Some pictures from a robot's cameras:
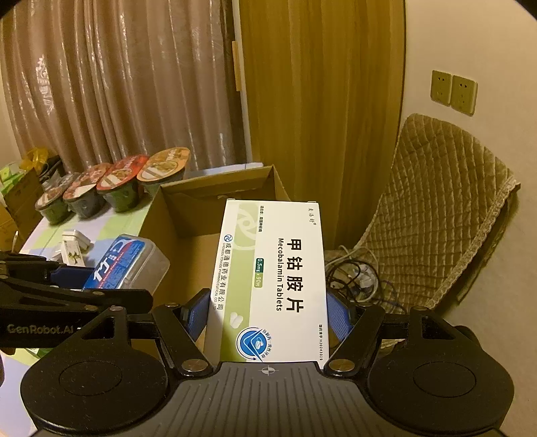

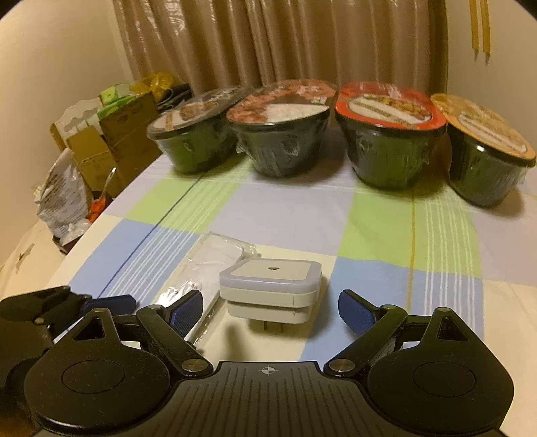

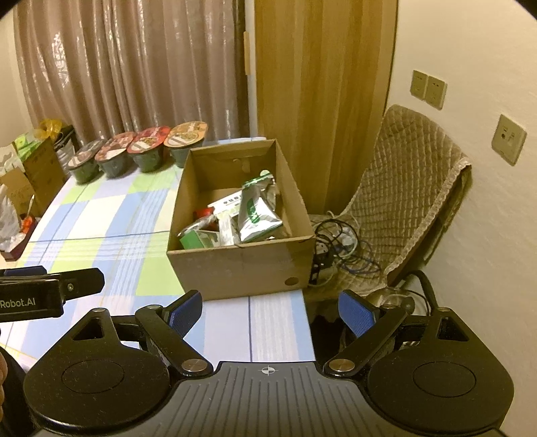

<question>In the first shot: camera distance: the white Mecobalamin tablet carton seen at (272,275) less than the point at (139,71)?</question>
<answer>yes</answer>
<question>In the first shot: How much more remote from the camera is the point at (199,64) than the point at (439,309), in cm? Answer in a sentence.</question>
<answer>The point at (199,64) sits deeper in the scene than the point at (439,309), by 59.4 cm.</answer>
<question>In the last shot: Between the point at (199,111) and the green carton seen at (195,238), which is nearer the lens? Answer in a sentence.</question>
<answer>Depth-wise, of the green carton seen at (195,238) and the point at (199,111), the nearer is the green carton seen at (195,238).</answer>
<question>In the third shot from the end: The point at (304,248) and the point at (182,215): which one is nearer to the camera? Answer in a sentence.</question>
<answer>Of the point at (304,248) and the point at (182,215), the camera is closer to the point at (304,248).</answer>
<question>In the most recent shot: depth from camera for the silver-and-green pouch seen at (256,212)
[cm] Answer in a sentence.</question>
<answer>The camera sees the silver-and-green pouch seen at (256,212) at a depth of 47.4 cm.</answer>
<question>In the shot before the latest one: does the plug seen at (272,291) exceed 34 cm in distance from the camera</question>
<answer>no</answer>
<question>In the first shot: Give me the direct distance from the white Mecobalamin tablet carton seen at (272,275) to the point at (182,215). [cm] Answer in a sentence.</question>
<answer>A straight line from the white Mecobalamin tablet carton seen at (272,275) to the point at (182,215) would be 36.3 cm long.</answer>
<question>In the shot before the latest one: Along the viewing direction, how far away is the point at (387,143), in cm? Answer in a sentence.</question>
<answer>From the lens, the point at (387,143) is about 21.2 cm away.</answer>
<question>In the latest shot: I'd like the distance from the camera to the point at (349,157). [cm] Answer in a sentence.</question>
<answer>The range from the camera to the point at (349,157) is 97.9 cm.</answer>
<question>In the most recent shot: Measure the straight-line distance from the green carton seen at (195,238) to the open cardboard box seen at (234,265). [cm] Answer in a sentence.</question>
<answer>The estimated distance from the open cardboard box seen at (234,265) to the green carton seen at (195,238) is 7.3 cm.</answer>
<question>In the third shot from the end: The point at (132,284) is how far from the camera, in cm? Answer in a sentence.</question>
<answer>The distance from the camera to the point at (132,284) comes out to 15.6 cm.</answer>
